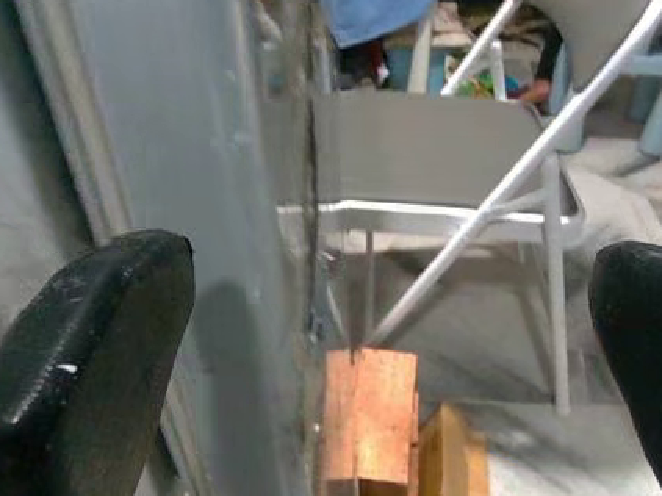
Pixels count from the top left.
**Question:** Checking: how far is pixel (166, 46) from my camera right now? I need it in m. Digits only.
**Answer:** 0.118

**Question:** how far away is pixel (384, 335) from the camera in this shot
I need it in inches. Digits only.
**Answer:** 35.1

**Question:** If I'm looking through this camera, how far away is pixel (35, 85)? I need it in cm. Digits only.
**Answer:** 12.3

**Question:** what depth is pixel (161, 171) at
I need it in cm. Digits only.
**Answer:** 13.3

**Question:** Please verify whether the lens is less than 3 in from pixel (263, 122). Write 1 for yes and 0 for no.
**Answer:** 0

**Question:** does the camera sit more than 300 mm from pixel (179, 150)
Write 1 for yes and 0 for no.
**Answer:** 0

